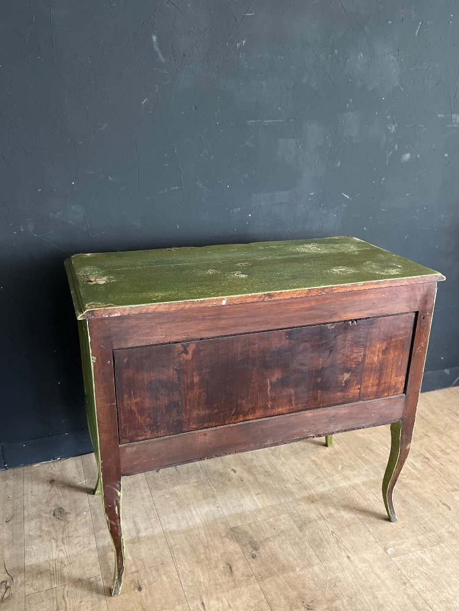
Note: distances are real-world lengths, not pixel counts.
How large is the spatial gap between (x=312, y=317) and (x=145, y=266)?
1.66 feet

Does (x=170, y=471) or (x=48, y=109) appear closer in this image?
(x=48, y=109)

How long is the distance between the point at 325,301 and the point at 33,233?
3.25 ft

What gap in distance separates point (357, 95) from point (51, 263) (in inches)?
50.0

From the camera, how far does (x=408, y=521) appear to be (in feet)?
5.94

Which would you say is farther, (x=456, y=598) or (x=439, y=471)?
(x=439, y=471)

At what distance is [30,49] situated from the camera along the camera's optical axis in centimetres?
163

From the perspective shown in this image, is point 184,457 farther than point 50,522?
No

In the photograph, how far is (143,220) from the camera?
1908 mm

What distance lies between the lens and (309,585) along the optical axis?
5.12 ft

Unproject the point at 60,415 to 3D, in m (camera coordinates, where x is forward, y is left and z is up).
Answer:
(2.05, 0.64, -0.42)

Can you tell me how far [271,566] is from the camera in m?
1.62

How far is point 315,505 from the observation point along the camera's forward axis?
1.87 meters

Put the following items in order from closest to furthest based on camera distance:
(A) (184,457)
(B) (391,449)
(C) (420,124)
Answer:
1. (A) (184,457)
2. (B) (391,449)
3. (C) (420,124)

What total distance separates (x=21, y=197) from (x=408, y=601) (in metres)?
1.69

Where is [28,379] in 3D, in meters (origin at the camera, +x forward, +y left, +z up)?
(1.96, 0.72, -0.27)

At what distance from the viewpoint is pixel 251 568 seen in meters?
1.62

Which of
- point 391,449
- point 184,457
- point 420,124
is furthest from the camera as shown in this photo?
point 420,124

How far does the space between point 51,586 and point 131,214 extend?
3.91 feet

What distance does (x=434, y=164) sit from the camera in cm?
227

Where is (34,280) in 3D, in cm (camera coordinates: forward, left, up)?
(186, 66, 8)

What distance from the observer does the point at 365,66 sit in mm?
2016

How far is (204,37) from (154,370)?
111 centimetres
